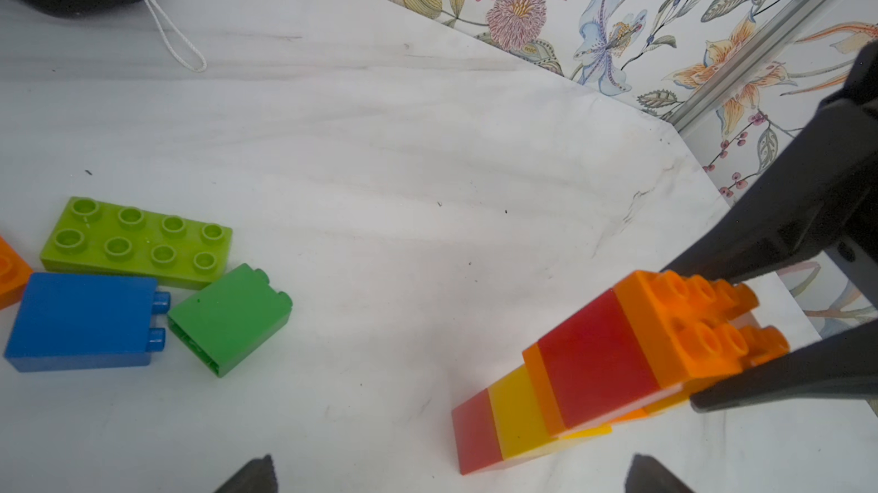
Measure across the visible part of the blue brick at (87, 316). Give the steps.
Actual size ≈ 3.4 cm
Opposite edges: (86, 368), (89, 275)
Size in pixels = √((89 − 86)² + (368 − 275)²) = 93 px
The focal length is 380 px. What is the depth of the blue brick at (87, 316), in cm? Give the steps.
Distance = focal length × actual size / size in pixels = 380 × 3.4 / 93 = 13.9 cm
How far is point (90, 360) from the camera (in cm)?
14.0
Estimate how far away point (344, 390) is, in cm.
18.9
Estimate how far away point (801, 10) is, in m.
0.631
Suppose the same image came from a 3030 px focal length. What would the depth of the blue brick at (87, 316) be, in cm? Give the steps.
Distance = focal length × actual size / size in pixels = 3030 × 3.4 / 93 = 110.8 cm
